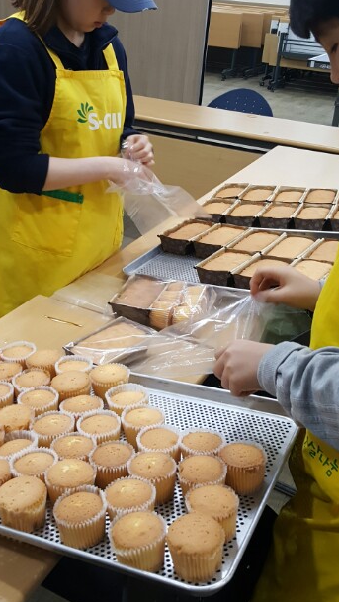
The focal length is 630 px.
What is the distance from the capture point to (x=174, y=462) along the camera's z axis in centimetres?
108

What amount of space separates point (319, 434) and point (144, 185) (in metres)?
1.15

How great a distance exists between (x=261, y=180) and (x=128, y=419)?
187cm

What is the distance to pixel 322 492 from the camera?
3.59ft

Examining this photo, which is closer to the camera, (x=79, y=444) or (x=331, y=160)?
(x=79, y=444)

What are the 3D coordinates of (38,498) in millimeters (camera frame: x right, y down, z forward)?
(-200, 298, 972)

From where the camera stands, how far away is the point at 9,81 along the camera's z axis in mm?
1558

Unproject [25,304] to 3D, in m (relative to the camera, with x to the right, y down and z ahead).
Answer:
(-0.39, 0.01, 1.69)

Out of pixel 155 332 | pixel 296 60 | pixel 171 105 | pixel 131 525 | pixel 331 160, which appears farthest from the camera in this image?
pixel 296 60

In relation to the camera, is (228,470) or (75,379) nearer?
(228,470)

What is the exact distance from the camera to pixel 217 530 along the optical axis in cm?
92

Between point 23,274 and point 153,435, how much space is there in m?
0.93

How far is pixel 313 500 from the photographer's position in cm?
113

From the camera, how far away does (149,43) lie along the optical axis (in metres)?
5.63

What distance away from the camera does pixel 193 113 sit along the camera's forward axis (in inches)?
171

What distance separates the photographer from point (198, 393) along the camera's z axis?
4.31ft

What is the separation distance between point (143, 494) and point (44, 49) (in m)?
1.16

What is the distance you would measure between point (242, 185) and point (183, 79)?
11.4 feet

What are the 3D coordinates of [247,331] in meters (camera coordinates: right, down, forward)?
(0.19, 0.07, 1.55)

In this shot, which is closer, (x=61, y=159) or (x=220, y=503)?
(x=220, y=503)

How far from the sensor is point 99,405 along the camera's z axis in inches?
48.6

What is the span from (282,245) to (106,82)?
0.71 metres

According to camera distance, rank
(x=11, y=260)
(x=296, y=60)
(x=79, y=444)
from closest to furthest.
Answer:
(x=79, y=444)
(x=11, y=260)
(x=296, y=60)
